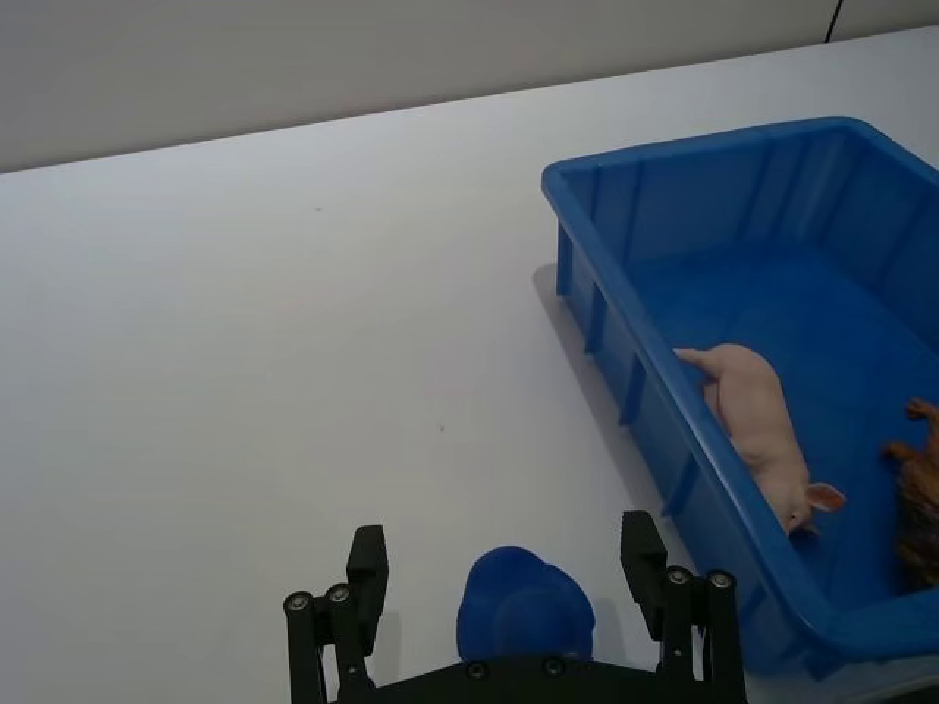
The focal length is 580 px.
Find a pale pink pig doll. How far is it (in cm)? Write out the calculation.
Location: (744, 396)
Opposite edges: (715, 346), (814, 508)
Apparent size = √((814 − 715)² + (508 − 346)²) = 190 px
Real size ≈ 7.5 cm
Depth = focal length × real size ÷ apparent size = 580 × 7.5 ÷ 190 = 22.9 cm
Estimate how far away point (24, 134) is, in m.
0.43
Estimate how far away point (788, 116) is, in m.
0.46
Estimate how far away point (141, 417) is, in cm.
27.7
